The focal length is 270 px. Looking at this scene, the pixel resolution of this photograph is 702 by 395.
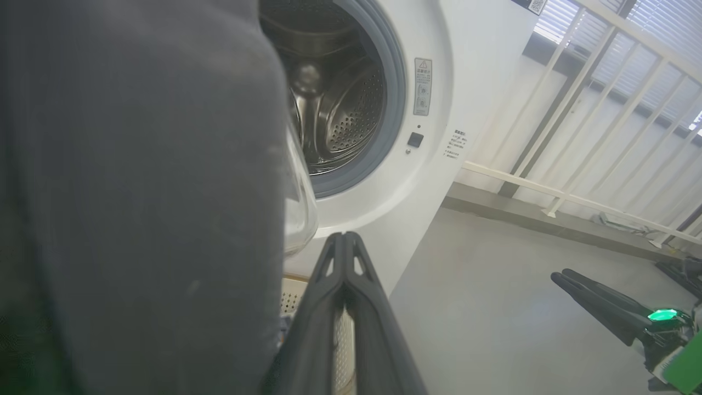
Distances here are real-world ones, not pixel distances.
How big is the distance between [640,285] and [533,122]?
91.0 cm

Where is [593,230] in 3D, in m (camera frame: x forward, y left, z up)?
(1.404, -1.310, -0.203)

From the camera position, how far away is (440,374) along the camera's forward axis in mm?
590

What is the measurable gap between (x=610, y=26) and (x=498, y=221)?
3.088 feet

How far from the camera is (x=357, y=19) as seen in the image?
0.337 metres

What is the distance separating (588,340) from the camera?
82.6 cm

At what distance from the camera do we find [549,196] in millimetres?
1441

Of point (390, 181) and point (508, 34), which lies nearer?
point (508, 34)

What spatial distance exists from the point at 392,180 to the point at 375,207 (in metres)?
0.060

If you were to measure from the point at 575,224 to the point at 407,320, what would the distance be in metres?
1.266

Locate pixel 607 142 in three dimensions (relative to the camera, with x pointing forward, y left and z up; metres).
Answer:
(1.229, -1.225, 0.240)

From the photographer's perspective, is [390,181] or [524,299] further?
[524,299]

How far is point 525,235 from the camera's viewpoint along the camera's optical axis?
1.366 m

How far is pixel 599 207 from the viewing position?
4.544 feet

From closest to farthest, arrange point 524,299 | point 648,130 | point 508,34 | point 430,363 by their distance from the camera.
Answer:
point 508,34, point 430,363, point 524,299, point 648,130

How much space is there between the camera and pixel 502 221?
1.432 m

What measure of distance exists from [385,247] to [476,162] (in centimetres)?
106.1

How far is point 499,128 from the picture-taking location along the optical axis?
1.283 metres

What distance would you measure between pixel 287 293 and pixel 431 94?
1.473 ft

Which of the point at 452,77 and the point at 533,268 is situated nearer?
the point at 452,77

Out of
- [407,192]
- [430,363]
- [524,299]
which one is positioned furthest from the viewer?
[524,299]

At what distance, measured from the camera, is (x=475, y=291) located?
0.881 meters

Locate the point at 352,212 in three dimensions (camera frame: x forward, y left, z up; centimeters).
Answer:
(49.8, -0.5, -3.6)
